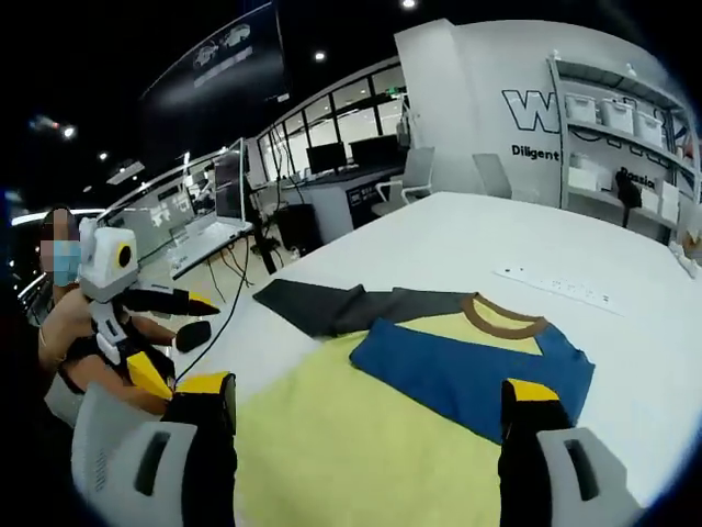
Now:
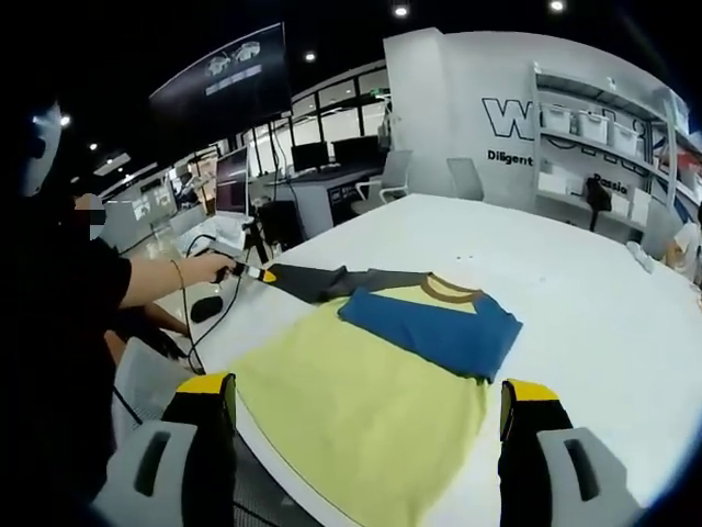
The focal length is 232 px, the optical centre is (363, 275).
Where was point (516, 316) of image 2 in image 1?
[587, 355]
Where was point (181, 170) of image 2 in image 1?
[198, 177]
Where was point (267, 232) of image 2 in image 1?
[284, 236]
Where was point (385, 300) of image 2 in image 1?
[417, 336]
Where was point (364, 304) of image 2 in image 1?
[387, 344]
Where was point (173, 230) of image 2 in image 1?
[189, 236]
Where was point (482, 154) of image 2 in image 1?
[506, 149]
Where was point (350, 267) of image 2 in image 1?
[368, 286]
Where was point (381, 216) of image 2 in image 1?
[403, 219]
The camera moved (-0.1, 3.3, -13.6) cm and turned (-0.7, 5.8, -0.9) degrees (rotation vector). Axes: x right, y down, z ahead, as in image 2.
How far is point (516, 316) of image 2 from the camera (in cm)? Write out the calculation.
In image 1: (587, 355)
Lens distortion: too large to triangulate
Estimated depth ~ 36.2 cm
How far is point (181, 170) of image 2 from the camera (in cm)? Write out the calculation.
In image 1: (198, 177)
Lens distortion: too large to triangulate
Estimated depth ~ 396.5 cm
